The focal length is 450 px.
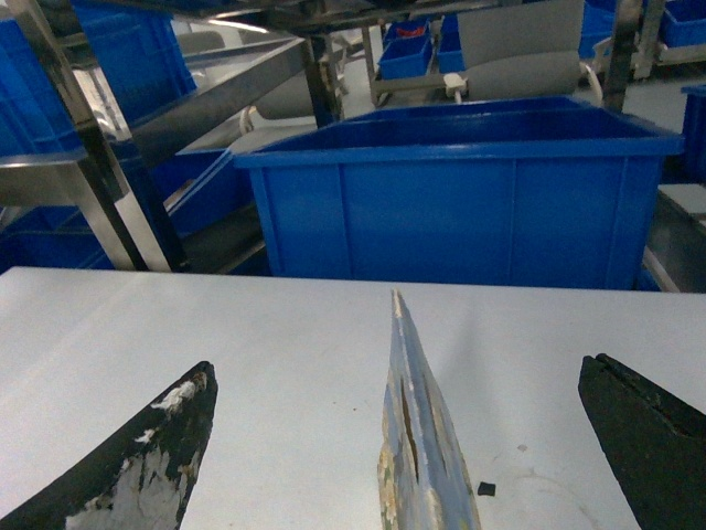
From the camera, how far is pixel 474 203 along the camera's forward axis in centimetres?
47.1

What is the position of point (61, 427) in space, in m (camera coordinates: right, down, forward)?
(-0.265, 0.134, 0.385)

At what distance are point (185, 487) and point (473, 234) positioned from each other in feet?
1.44

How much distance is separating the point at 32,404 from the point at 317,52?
914 millimetres

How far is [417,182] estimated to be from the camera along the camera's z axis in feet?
1.57

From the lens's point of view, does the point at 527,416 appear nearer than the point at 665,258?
Yes

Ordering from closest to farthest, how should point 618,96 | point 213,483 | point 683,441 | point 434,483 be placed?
point 683,441 → point 434,483 → point 213,483 → point 618,96

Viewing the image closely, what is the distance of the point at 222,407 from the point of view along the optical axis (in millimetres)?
375

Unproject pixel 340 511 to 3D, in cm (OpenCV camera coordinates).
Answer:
(-1.5, 15.4, 28.7)

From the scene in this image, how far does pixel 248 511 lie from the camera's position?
0.30 meters

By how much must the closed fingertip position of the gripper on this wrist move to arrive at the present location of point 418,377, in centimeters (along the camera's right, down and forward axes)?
(1.4, 1.9, 8.1)

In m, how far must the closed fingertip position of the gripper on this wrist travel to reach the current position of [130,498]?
0.06

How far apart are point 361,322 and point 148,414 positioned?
358 millimetres

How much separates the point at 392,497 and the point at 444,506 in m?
0.13

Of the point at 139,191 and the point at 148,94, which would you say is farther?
the point at 148,94

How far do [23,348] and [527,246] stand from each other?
566 mm

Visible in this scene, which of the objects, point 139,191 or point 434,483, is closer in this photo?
point 434,483

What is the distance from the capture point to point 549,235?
46.7 centimetres

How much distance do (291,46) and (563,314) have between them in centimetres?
85.3

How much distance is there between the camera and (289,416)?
1.173 feet

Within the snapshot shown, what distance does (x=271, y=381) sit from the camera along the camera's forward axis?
39.2 cm

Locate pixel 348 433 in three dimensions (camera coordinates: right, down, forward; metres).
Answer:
(-0.012, 0.120, 0.336)

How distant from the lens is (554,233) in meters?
0.46

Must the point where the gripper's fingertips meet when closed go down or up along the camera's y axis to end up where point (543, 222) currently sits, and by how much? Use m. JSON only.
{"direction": "up", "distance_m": 0.077}

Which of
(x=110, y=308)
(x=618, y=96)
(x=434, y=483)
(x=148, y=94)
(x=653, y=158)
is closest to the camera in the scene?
(x=434, y=483)

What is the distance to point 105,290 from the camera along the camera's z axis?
0.56 meters

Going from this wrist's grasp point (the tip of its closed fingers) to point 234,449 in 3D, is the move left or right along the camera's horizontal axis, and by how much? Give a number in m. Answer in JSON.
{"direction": "left", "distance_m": 0.108}
